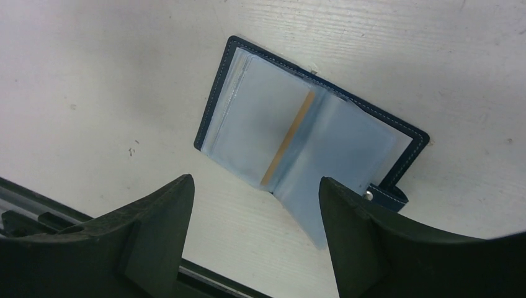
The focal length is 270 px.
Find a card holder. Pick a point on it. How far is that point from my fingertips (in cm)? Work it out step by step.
Where the fingertips would meet: pixel (255, 181), depth: about 14.9 cm
Card holder: pixel (289, 131), depth: about 20.1 cm
Ahead = object depth - fingertip depth = 20.1 - 14.9 = 5.2 cm
Right of the fingertips: about 2.4 cm
Down from the fingertips: about -3.1 cm
Total distance = sqrt(ahead^2 + right^2 + down^2) = sqrt(5.2^2 + 2.4^2 + (-3.1)^2) = 6.5 cm
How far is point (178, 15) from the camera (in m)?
0.218
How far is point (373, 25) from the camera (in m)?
0.175
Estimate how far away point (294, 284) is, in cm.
25.9
